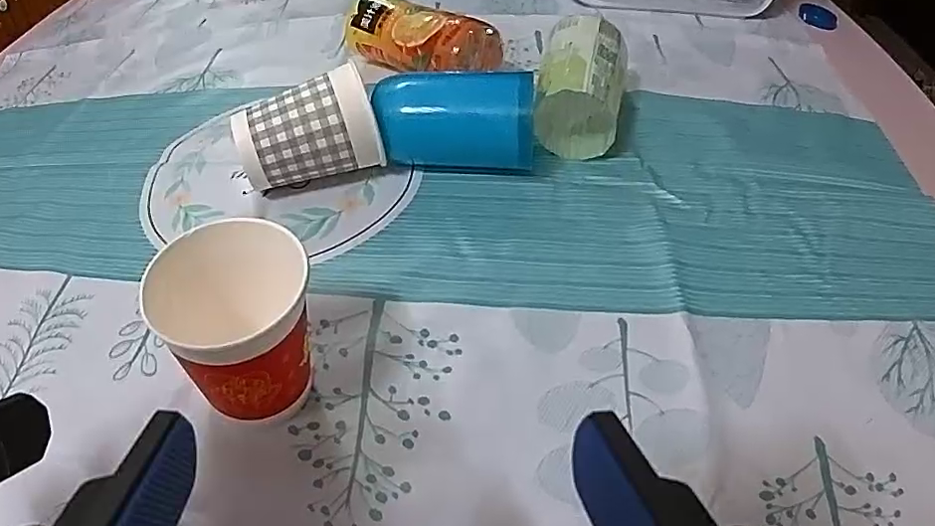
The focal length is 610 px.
open gripper how much for the blue cup seen at (440, 120)?
Answer:
About 59 millimetres.
What's your best estimate of how long the blue cup seen at (440, 120) is?
Answer:
About 93 millimetres.
Could you tell me how far apart the red cup seen at (224, 291) and the blue cup seen at (440, 120) really are?
Answer:
About 175 millimetres.
Which one is deeper in the image, the blue cup seen at (440, 120) or the red cup seen at (224, 291)?
Answer:
The blue cup.
